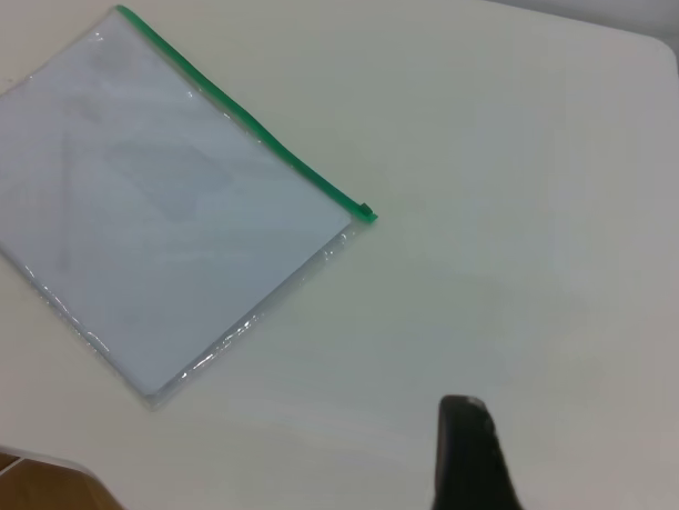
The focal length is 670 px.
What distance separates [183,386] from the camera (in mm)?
468

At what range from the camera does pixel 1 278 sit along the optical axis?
493 mm

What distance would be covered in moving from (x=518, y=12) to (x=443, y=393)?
45.2 centimetres

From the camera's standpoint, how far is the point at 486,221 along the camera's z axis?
579 mm

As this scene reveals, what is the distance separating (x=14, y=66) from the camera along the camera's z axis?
1.938 feet

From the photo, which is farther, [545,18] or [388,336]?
[545,18]

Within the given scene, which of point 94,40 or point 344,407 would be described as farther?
point 94,40

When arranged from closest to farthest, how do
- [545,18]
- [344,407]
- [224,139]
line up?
[344,407] → [224,139] → [545,18]

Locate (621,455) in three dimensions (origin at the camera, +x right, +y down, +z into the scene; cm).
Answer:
(19.9, 14.1, 48.2)

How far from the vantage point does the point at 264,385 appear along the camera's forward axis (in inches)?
18.74

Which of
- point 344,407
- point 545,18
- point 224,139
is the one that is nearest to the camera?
point 344,407

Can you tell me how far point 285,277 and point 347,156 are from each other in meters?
0.138

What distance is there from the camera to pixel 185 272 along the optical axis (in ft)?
1.686

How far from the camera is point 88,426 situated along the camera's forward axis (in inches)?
17.53

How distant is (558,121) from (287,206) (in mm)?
283

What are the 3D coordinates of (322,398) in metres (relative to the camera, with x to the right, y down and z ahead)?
(-0.012, 0.101, 0.476)

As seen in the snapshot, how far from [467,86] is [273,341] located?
0.335 m

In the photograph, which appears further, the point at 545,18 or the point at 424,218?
the point at 545,18

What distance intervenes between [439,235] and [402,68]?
198 millimetres

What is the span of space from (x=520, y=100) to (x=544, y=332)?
25.1cm

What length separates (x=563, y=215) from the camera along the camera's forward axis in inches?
23.36

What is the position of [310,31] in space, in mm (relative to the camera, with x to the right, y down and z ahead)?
(-30, -224, 680)

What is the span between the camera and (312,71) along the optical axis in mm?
650
